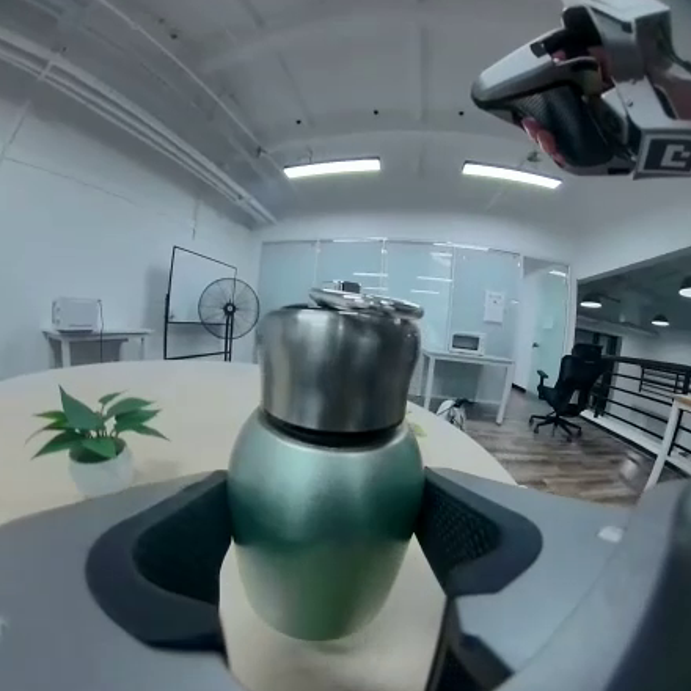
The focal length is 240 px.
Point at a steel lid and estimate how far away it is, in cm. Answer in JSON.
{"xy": [338, 368], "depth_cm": 8.8}
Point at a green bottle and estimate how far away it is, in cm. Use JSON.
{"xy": [329, 519], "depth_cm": 8.6}
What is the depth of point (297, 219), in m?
3.71
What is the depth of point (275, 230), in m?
3.83
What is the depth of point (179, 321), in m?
2.49
